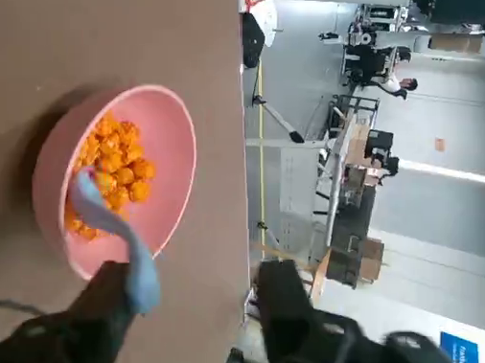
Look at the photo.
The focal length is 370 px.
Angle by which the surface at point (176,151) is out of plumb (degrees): 16
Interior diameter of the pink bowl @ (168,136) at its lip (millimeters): 125
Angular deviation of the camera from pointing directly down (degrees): 71
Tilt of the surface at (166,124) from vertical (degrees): 17
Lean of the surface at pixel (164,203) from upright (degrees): 17
